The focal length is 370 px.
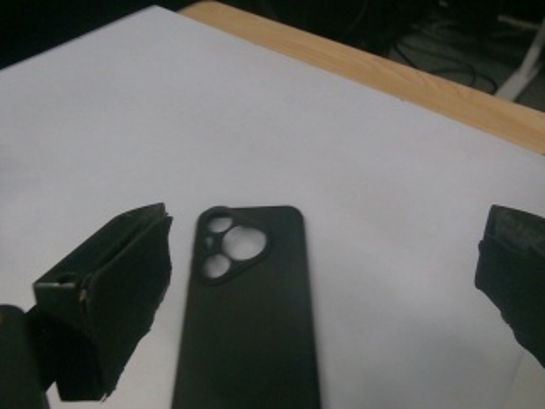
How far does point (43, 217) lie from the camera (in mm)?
291

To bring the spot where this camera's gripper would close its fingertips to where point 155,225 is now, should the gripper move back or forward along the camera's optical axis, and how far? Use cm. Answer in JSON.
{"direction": "back", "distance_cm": 3.0}

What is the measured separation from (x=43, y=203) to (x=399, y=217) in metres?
0.278

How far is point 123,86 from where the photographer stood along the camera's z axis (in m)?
0.409

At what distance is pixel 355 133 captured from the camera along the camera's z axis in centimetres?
33.5

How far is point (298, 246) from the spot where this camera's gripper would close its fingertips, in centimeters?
13.7

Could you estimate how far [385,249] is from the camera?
9.98 inches

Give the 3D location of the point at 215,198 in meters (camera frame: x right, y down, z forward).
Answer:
(-0.044, -0.005, 0.293)

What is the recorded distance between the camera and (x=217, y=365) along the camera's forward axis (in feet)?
0.661

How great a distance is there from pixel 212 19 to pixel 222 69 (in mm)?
181

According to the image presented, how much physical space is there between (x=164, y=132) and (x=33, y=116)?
0.143 m

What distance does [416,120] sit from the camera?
0.345 m

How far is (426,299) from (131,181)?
242mm

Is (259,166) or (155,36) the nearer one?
(259,166)

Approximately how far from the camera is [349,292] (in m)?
0.235

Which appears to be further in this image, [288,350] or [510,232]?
[288,350]

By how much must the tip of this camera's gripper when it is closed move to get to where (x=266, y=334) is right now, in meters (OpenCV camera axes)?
(-0.016, 0.068, 0.098)

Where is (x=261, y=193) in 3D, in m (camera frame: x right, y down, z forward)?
(-0.008, -0.009, 0.294)

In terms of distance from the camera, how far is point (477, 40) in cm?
170.0

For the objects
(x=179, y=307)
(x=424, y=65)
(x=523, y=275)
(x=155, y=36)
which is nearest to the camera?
(x=523, y=275)

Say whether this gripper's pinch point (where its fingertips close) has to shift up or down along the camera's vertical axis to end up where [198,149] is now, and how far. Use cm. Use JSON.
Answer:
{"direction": "up", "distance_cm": 5.6}

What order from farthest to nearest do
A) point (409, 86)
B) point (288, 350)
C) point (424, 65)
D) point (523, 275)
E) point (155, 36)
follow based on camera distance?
1. point (424, 65)
2. point (155, 36)
3. point (409, 86)
4. point (288, 350)
5. point (523, 275)

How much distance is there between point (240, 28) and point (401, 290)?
0.444m

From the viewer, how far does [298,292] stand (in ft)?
0.741

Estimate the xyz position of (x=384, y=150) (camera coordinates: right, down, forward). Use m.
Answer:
(0.097, -0.047, 0.319)

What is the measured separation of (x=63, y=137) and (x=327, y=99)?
0.844 ft

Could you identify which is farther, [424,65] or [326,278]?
[424,65]
